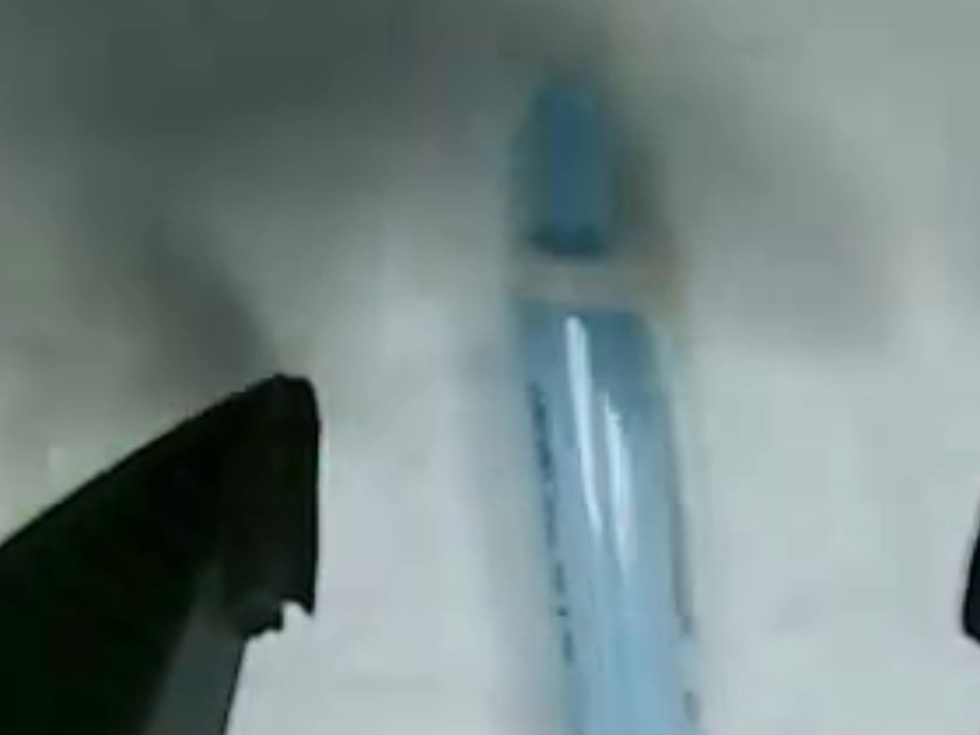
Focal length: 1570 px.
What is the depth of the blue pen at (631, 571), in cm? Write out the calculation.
Real size ≈ 1.3 cm
Endpoints: (552, 579), (685, 566)
Apparent size = √((685 - 552)² + (579 - 566)²) = 134 px
Depth = focal length × real size / apparent size = 1570 × 1.3 / 134 = 15.2 cm
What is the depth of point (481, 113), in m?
0.137
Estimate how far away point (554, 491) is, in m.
0.151
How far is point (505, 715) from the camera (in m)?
0.160
